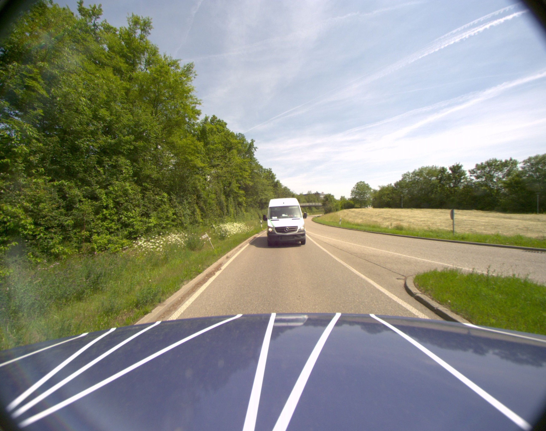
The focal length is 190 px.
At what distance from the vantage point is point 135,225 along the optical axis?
29.5 ft

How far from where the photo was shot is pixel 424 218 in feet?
67.5

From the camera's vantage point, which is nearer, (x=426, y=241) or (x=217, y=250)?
(x=217, y=250)

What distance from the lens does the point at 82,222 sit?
6.75 m

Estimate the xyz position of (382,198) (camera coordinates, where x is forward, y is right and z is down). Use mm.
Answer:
(77279, 43593, -7545)

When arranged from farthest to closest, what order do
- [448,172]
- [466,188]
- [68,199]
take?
[448,172] → [466,188] → [68,199]

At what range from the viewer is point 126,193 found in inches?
339

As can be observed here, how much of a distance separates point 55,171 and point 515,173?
2157 inches

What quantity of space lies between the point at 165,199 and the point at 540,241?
61.8 feet

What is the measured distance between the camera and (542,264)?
5.94m

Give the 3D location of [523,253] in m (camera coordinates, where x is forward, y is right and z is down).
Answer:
(7.60, 9.89, 1.40)

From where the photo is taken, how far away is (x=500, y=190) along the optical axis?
39409 millimetres

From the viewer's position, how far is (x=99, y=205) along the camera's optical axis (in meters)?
7.50

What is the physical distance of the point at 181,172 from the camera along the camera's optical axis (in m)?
13.6

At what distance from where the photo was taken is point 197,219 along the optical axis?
48.5 ft

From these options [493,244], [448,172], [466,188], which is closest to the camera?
[493,244]

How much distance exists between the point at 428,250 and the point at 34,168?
14.7m

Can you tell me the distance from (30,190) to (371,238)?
15.1 metres

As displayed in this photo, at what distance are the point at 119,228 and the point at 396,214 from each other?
1158 inches

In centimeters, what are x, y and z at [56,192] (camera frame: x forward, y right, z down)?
(656, -743, -88)

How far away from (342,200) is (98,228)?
78.3 metres

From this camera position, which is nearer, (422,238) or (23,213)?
(23,213)

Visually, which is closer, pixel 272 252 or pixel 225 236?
pixel 272 252
